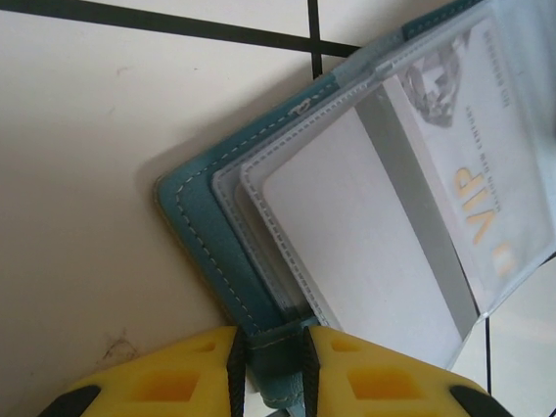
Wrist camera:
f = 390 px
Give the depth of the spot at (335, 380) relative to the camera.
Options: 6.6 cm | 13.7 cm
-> 6.6 cm
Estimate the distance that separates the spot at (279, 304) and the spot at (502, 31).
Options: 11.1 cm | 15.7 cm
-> 11.1 cm
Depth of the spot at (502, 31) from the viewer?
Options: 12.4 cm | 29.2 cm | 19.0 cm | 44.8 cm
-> 12.4 cm
